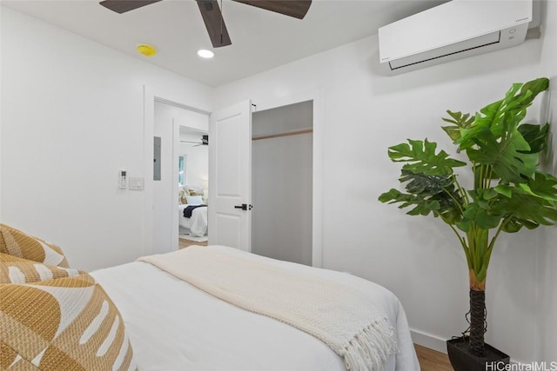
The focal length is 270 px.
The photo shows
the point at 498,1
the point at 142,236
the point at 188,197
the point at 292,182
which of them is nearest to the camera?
the point at 498,1

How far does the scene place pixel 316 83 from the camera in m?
2.63

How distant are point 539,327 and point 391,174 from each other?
50.2 inches

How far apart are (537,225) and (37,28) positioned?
3.64m

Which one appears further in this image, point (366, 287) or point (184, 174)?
point (184, 174)

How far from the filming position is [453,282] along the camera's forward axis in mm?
1922

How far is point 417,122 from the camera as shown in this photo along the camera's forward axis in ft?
6.85

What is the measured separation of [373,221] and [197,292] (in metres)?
1.56

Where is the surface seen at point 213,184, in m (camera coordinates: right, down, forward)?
(-0.81, -0.01, 3.34)

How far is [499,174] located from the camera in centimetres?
125

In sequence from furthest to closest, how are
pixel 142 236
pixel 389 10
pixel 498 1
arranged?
1. pixel 142 236
2. pixel 389 10
3. pixel 498 1

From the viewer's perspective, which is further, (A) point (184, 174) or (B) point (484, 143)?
(A) point (184, 174)

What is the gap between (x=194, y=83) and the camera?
3.28 meters

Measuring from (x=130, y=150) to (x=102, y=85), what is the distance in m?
0.62

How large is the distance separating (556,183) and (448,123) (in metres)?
0.95

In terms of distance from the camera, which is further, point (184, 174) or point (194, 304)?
point (184, 174)

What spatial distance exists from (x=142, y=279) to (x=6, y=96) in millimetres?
1780

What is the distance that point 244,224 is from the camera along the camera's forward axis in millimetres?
2918

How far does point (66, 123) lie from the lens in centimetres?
224

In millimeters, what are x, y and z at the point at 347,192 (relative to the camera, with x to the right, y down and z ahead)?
(624, 63, 2410)

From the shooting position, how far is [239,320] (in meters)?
1.03

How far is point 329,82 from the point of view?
2.55 metres

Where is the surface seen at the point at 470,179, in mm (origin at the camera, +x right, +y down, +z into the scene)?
(1328, -42, 1850)
